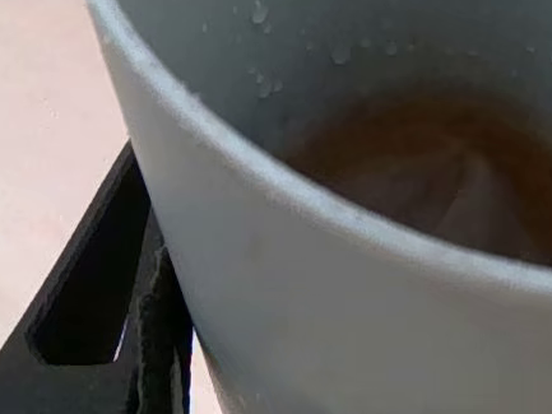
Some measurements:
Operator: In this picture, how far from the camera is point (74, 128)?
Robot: 41.5 centimetres
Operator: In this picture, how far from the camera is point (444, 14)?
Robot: 11.6 centimetres
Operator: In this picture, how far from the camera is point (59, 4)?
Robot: 47.8 centimetres
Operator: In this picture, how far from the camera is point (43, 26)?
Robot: 46.7 centimetres
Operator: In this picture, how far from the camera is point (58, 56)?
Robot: 44.9 centimetres
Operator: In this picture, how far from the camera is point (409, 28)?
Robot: 11.7 centimetres
